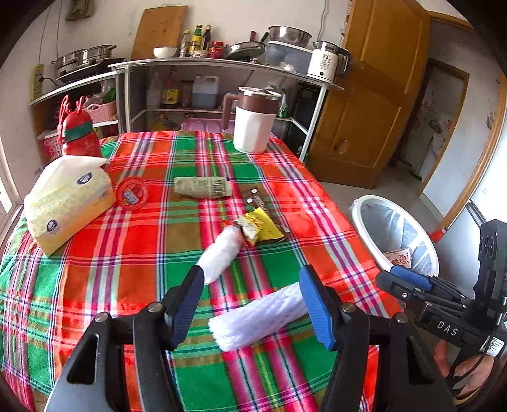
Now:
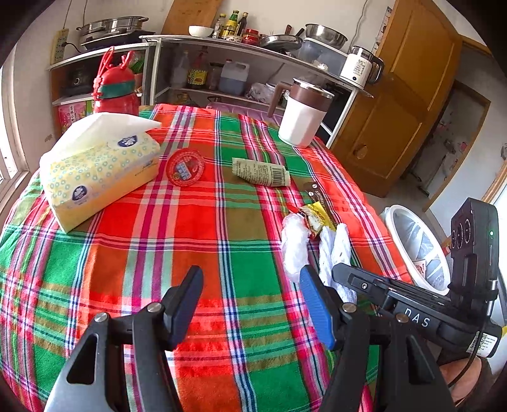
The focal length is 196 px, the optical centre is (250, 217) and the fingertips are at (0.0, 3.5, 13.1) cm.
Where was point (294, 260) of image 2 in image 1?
[214, 269]
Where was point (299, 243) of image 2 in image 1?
[221, 253]
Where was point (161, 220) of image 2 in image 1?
[114, 240]
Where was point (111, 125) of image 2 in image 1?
[70, 167]
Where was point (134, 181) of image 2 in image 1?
[94, 211]
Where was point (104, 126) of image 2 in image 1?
[65, 169]
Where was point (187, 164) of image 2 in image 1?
[133, 190]
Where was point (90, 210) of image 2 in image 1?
[63, 238]
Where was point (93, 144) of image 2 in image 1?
[59, 184]
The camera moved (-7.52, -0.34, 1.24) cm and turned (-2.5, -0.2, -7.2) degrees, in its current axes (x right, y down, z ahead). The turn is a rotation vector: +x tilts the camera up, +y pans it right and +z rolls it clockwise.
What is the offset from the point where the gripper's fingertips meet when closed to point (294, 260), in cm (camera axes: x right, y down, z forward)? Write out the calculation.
In image 1: (214, 269)
Lens distortion: small
Without the rotation = (214, 269) rotated by (2.5, 0.2, 7.2) degrees = (209, 255)
Disparity in x = 209 - 294 = -85 px
Pixels from centre = 209 - 250 = -41 px
Depth = (focal length * move right - pixels from centre * move ahead) / disparity = (196 * (-7.52) - (-41) * 1.24) / (-85) = (-1473.92 - (-50.84)) / (-85) = -1423.08 / (-85) = 16.7 cm
Right of the camera ≈ 3.9 cm
Down from the camera ≈ 3.8 cm
From the fingertips = (right, down, depth) - fingertips = (3.9, 3.8, 16.7) - (0.0, 3.5, 13.1) = (3.9, 0.3, 3.6) cm
Between the fingers? no
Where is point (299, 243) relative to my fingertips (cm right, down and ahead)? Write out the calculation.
In image 1: (221, 253)
Lens distortion: small
Without the rotation = (221, 253) rotated by (2.5, 0.2, 7.2) degrees = (218, 240)
Disparity in x = 218 - 299 = -81 px
Pixels from centre = 218 - 250 = -32 px
Depth = (focal length * move right - pixels from centre * move ahead) / disparity = (196 * (-7.52) - (-32) * 1.24) / (-81) = (-1473.92 - (-39.68)) / (-81) = -1434.24 / (-81) = 17.7 cm
Right of the camera = (x - centre x) * depth / focal length = (299 - 250) * 17.7 / 196 = 4.4 cm
Down from the camera = (y - centre y) * depth / focal length = (243 - 217) * 17.7 / 196 = 2.3 cm
From the fingertips = (right, down, depth) - fingertips = (4.4, 2.3, 17.7) - (0.0, 3.5, 13.1) = (4.4, -1.2, 4.6) cm
Between the fingers? no
